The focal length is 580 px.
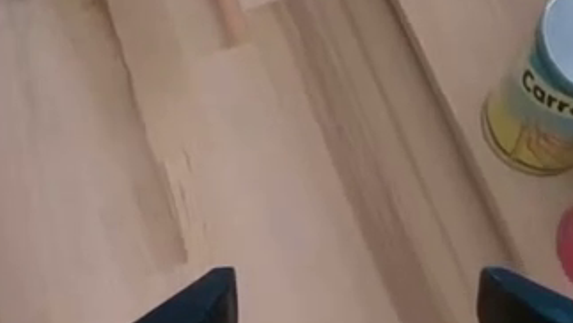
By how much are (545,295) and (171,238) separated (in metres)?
0.317

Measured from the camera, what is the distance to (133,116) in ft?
1.355

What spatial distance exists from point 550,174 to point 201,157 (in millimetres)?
223

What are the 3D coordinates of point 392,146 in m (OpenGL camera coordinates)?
(0.073, 0.010, -0.395)

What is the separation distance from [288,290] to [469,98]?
16.5 centimetres

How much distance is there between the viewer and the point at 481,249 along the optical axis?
1.209 ft

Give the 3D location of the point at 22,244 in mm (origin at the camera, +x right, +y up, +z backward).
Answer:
(-173, -55, -387)

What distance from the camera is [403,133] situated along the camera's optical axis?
0.397 metres

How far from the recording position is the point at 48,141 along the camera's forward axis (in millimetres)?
410

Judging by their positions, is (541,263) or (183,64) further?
(183,64)

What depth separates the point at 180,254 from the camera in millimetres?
379

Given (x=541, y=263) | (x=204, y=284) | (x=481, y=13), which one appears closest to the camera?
(x=204, y=284)

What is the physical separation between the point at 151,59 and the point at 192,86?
0.038 meters

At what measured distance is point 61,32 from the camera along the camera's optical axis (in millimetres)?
439

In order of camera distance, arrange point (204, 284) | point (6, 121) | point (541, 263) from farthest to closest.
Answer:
point (6, 121), point (541, 263), point (204, 284)

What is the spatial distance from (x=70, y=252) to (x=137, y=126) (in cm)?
9.6

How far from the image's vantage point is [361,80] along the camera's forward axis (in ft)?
1.354

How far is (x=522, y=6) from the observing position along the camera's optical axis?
37.6 centimetres

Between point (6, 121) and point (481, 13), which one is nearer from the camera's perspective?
point (481, 13)

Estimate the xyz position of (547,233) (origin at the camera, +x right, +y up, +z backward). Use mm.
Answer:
(150, -41, -325)

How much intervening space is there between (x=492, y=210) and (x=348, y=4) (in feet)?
0.618

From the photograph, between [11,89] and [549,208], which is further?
[11,89]

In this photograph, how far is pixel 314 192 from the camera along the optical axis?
38.7 cm
